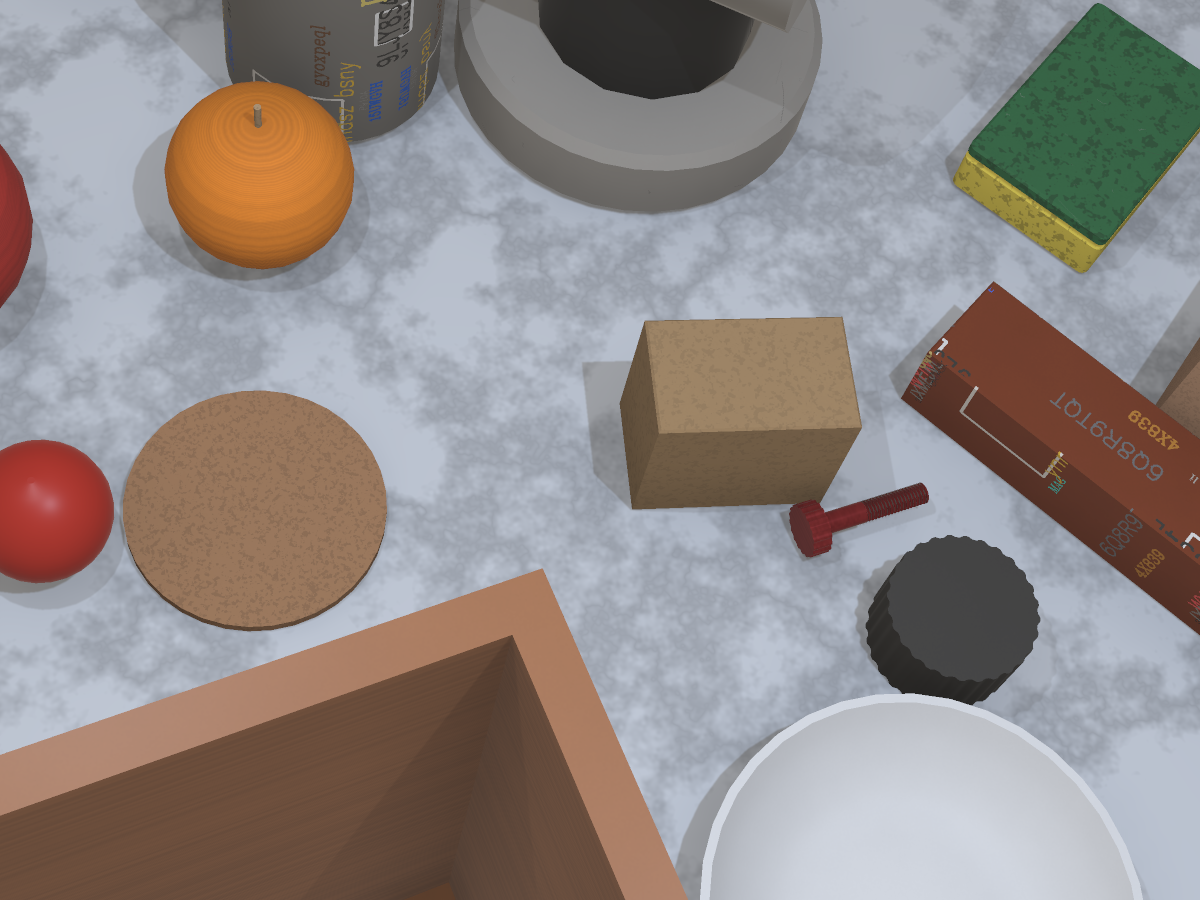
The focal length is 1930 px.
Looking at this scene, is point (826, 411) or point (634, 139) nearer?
point (826, 411)

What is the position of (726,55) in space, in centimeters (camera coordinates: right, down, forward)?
(4.7, -14.5, 71.1)

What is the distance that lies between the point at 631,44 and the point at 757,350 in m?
0.128

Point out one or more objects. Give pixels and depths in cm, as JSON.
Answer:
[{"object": "cap", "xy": [952, 620], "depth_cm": 64.3}, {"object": "box", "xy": [738, 411], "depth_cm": 63.1}]

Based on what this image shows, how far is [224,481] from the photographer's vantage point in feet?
2.155

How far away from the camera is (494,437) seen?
0.683 m

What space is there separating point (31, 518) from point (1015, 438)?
334 millimetres

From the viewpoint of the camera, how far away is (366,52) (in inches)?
26.68

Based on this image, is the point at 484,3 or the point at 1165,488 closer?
the point at 1165,488

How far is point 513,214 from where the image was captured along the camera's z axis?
2.380 feet

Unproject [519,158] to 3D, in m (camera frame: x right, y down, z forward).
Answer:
(-0.030, -0.110, 0.725)

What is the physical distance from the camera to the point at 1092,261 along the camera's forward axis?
0.739m

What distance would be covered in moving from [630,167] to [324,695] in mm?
345

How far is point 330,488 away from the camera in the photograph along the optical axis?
0.661m

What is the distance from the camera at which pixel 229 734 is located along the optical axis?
1.303 ft

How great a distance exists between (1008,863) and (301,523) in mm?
261

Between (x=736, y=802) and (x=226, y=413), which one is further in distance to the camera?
(x=226, y=413)

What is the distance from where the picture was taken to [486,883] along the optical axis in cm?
54.3
